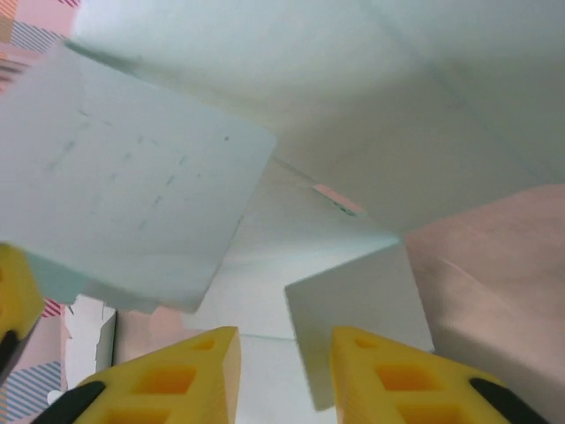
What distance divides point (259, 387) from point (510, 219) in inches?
6.18

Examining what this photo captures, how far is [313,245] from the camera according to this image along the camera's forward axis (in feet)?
0.515

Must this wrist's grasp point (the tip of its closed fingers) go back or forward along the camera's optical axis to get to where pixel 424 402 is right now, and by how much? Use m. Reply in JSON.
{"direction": "back", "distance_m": 0.036}

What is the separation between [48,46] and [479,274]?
72.3cm

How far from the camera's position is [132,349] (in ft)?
1.143

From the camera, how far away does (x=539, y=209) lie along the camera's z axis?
10.1 cm

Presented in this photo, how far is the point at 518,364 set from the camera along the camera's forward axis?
0.342ft

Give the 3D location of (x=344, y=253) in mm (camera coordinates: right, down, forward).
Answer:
(28, 17, 145)

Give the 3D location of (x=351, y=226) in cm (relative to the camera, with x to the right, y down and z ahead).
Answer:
(2.9, 0.5, 13.8)

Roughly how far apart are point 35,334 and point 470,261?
774 mm

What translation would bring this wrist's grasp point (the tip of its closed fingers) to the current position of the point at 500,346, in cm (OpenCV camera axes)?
(6.8, 0.7, 1.5)

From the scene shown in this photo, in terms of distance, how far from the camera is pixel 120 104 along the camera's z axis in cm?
6.5

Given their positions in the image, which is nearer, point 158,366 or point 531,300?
point 158,366

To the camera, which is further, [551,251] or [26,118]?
[551,251]

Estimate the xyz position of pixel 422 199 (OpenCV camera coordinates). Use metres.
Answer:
(0.049, -0.005, 0.118)

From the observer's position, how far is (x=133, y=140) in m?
0.065

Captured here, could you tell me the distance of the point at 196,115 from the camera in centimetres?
6.8

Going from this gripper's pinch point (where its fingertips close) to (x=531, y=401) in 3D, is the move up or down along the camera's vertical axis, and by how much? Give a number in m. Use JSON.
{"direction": "down", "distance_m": 0.021}

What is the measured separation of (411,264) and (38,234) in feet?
0.383

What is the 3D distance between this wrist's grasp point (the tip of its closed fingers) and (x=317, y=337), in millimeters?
11

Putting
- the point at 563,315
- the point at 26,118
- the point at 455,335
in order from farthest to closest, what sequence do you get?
the point at 455,335 → the point at 563,315 → the point at 26,118

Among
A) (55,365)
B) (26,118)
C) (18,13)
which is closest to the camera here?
(26,118)

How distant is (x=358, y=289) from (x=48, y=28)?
0.655 meters

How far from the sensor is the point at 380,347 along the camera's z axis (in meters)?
0.076

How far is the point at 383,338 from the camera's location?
0.080 m

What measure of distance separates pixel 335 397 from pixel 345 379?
0.056 ft

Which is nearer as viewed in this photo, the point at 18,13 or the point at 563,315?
the point at 563,315
